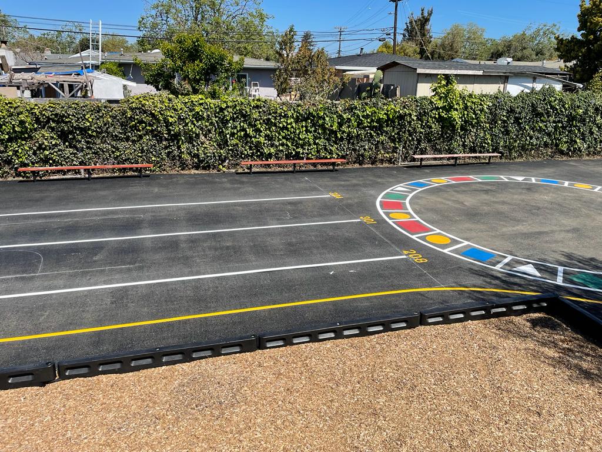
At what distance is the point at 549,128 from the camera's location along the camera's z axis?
22.0 metres

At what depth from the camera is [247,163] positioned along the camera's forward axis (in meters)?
17.8

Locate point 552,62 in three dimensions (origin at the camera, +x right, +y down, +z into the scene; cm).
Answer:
(2687, -1744, 4819)

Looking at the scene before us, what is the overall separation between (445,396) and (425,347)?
3.74ft

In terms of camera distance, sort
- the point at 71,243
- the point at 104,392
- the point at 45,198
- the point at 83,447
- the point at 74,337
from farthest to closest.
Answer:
the point at 45,198 → the point at 71,243 → the point at 74,337 → the point at 104,392 → the point at 83,447

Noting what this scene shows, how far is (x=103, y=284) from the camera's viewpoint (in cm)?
863

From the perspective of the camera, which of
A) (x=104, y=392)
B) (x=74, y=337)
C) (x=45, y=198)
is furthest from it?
(x=45, y=198)

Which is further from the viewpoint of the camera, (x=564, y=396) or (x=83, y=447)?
(x=564, y=396)

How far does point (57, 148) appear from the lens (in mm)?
16281

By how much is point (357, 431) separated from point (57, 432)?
323cm

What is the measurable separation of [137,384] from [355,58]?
147 ft

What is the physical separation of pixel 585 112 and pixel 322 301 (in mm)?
21014

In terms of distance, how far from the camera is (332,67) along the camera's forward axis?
33.6 meters

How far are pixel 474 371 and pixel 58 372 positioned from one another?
5.46 m

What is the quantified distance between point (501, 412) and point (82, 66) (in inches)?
1374

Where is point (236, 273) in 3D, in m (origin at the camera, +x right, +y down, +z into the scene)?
(-1.31, 0.98, 9.19)

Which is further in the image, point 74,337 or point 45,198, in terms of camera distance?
point 45,198

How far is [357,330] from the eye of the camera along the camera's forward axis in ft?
22.6

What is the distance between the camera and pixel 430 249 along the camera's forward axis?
1062 centimetres

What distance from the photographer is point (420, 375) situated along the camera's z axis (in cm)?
596

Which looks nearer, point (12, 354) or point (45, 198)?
point (12, 354)

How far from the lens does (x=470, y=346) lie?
669cm

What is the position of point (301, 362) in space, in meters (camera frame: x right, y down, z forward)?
(0.01, 1.89, 6.23)
